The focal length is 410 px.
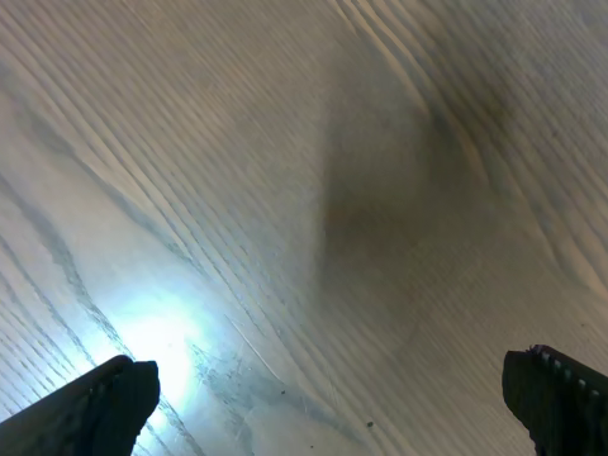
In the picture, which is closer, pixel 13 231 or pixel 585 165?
pixel 13 231

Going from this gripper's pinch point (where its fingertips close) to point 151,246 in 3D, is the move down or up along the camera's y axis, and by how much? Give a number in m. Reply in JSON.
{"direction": "up", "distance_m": 0.022}

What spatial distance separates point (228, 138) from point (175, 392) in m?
0.163

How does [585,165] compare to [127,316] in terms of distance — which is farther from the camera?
[585,165]

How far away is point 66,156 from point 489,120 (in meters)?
0.279

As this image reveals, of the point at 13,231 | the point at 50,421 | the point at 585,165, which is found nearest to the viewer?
the point at 50,421

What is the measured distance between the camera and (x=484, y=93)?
0.280m

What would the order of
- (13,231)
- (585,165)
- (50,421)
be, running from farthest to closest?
1. (585,165)
2. (13,231)
3. (50,421)

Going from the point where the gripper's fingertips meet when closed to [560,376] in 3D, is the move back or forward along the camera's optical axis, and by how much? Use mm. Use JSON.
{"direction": "back", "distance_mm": 20}

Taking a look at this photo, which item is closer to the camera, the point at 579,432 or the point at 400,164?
the point at 579,432

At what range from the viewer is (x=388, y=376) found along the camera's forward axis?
266 mm

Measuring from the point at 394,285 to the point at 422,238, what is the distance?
37 mm

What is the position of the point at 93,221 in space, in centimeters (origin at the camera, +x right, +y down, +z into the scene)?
(-13.0, -0.4, 26.1)

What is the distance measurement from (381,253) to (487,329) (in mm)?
89

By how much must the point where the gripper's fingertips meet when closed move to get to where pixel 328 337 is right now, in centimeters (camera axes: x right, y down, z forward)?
(1.1, 3.7, 17.1)

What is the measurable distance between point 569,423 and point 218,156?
23.6cm

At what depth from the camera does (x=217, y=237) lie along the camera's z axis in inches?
10.43

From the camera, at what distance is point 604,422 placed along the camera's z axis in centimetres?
6.2

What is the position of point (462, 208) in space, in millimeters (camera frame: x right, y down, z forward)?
(109, -13, 275)

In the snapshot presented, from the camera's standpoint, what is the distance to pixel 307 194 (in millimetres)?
269

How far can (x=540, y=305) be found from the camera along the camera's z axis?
275 millimetres

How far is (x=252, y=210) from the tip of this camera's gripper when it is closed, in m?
0.181

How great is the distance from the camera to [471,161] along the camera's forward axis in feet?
0.909

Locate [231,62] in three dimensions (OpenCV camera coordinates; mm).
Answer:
(-47, -108, 271)

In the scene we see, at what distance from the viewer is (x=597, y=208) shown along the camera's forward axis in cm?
28.1

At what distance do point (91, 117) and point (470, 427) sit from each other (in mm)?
318

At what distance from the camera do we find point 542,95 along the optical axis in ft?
0.928
